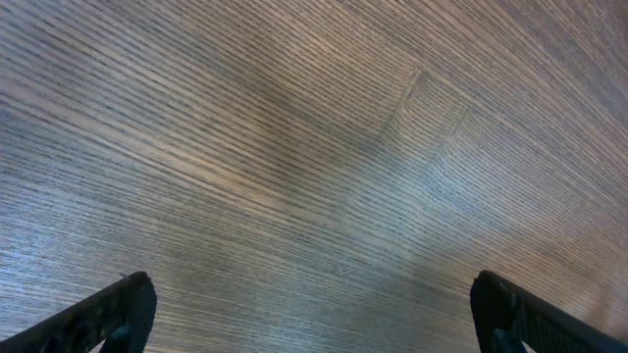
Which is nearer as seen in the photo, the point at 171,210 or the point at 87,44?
the point at 87,44

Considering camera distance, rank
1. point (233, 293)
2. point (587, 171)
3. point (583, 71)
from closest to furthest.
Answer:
point (233, 293) → point (583, 71) → point (587, 171)

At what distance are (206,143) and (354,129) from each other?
0.230ft

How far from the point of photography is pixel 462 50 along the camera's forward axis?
163mm

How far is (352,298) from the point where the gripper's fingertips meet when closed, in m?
0.102

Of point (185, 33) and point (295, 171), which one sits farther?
point (295, 171)

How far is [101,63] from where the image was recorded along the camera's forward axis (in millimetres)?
120

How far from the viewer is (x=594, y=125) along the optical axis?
0.206 meters

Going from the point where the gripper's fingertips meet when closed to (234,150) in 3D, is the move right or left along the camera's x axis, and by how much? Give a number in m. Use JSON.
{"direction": "left", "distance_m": 0.036}

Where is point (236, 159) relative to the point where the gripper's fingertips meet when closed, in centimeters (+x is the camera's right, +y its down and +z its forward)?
(-3.5, -4.2, 5.0)

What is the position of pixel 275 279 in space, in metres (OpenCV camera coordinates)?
(-0.021, 0.054, 0.168)

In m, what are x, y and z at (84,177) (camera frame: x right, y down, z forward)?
(-0.094, 0.000, 0.129)

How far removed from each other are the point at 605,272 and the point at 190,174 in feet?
1.062

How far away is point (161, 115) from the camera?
0.429ft

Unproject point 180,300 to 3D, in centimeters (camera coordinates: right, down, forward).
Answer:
(-6.7, 6.1, 15.6)

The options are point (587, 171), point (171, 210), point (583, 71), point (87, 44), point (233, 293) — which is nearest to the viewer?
point (87, 44)

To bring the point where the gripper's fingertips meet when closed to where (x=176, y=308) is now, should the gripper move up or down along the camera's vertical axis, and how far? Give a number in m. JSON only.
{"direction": "down", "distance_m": 0.031}

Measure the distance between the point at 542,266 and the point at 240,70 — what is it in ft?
0.807

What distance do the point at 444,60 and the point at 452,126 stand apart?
36mm

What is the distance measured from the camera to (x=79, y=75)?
0.119 meters

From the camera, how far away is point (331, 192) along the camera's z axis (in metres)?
0.163

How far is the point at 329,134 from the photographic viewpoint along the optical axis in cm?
15.4

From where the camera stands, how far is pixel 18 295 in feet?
0.440

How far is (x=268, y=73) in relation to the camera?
13.8 cm

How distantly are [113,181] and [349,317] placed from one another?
146mm

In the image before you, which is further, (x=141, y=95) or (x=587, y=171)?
(x=587, y=171)

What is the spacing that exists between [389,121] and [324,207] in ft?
0.180
